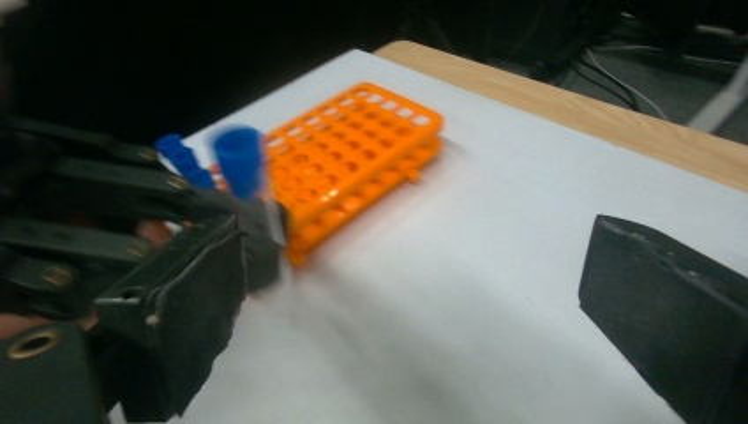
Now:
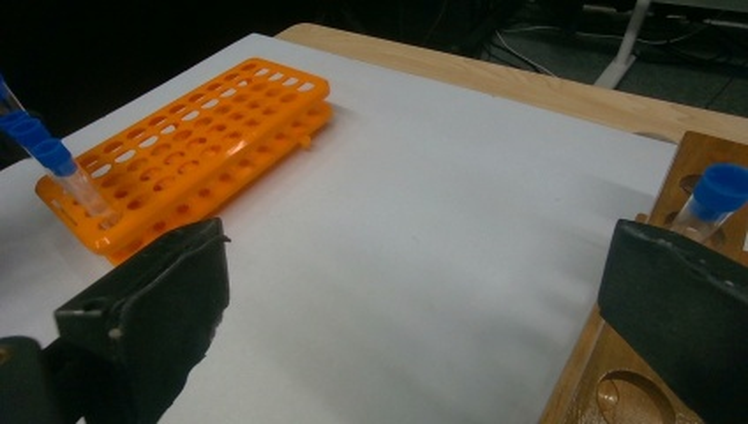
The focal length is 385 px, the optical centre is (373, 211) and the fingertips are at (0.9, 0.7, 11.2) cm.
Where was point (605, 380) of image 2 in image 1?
out of view
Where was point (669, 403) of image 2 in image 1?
out of view
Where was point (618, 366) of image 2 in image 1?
out of view
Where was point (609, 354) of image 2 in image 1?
out of view
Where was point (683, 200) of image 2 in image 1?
out of view
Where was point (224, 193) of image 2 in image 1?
[334, 222]
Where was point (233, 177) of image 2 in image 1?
[344, 207]
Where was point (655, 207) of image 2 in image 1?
out of view
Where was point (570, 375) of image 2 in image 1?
out of view
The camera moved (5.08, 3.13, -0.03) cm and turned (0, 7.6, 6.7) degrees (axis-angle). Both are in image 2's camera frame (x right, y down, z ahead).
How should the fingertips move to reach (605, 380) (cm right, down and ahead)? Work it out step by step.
Match in image 1: out of view, so can't triangulate
Depth by eye: about 13.5 cm
Right of the camera: about 8.3 cm
Down from the camera: about 6.0 cm
Offset = (right, down, depth) - fingertips = (8.3, 6.0, 13.5) - (0.9, 0.7, 11.2) = (7.4, 5.3, 2.3) cm
If I closed now, would that point be between the fingertips? no
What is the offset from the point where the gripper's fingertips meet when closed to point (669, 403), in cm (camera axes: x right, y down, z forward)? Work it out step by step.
Match in image 1: out of view, so can't triangulate
Depth by eye: about 12.7 cm
Right of the camera: about 9.9 cm
Down from the camera: about 6.4 cm
Offset = (right, down, depth) - fingertips = (9.9, 6.4, 12.7) - (0.9, 0.7, 11.2) = (9.0, 5.7, 1.5) cm
If I closed now, would that point be between the fingertips? no
